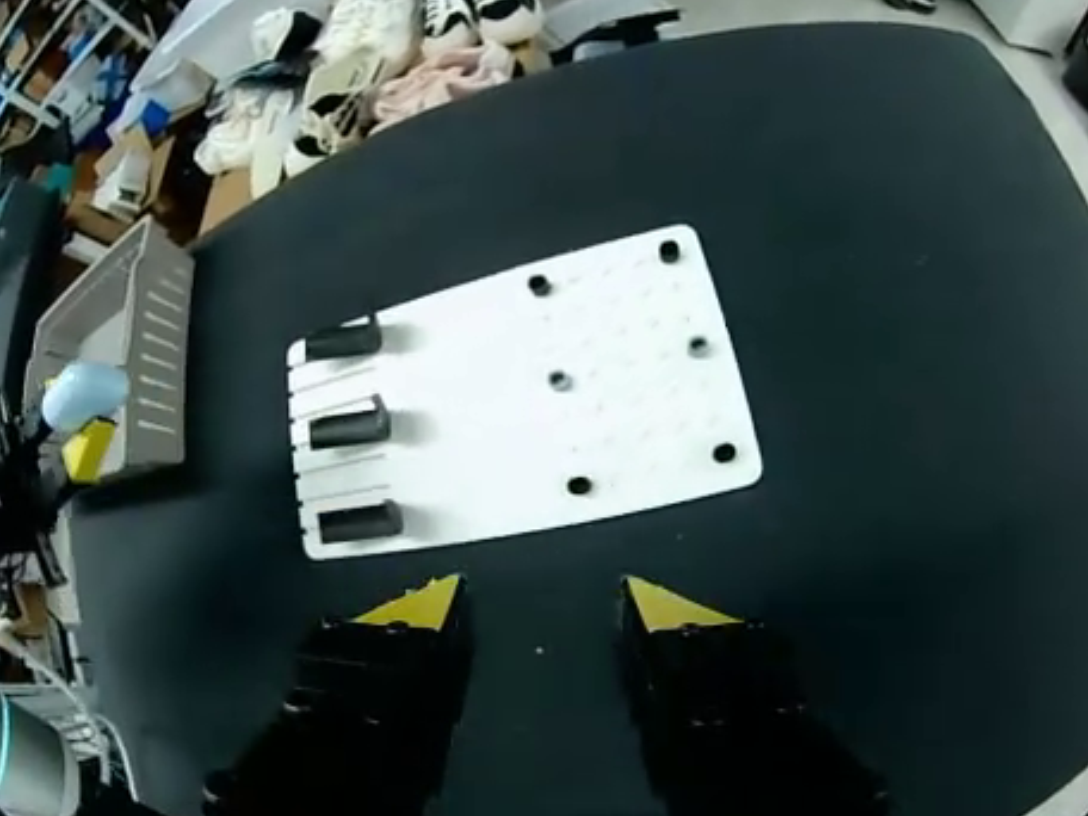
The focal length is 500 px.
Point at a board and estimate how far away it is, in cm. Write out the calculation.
Location: (523, 392)
Endpoints: (475, 281), (540, 528)
Size in the image = √((540 - 475)² + (528 - 281)²) = 255 px
True size ≈ 15.8 cm
Distance = focal length × true size / size in the image = 500 × 15.8 / 255 = 31.0 cm
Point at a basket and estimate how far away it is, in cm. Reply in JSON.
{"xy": [141, 354], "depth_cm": 33.8}
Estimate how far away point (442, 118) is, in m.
0.368
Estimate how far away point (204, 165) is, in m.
0.795
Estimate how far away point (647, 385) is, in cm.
27.7
